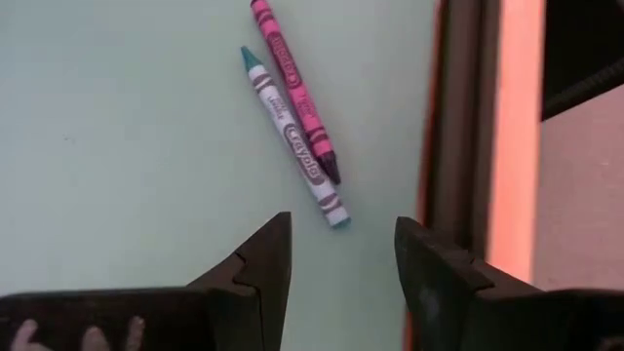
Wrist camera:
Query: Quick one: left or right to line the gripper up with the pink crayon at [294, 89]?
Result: left
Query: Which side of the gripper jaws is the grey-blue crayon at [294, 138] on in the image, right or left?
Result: left
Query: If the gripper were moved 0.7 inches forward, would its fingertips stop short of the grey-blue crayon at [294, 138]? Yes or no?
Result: yes
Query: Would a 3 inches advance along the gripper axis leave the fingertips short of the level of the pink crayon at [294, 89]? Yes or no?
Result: no
